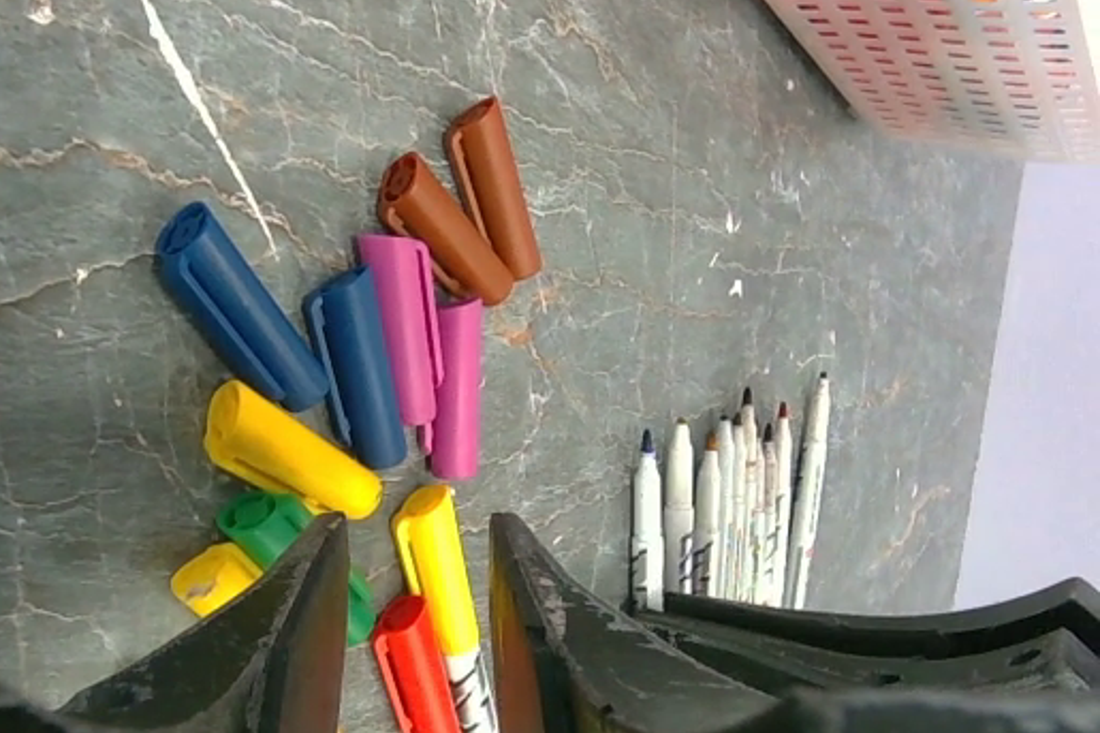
What's the z-distance of the yellow cap at pixel 257,441 from the camera?
A: 150 millimeters B: 268 millimeters
Answer: A: 150 millimeters
What does the yellow cap at pixel 257,441 measure across? I need it in mm. A rough figure will do.
Answer: 14 millimeters.
Say the depth of the white pen at pixel 816,419.
A: 369 millimeters B: 242 millimeters
Answer: A: 369 millimeters
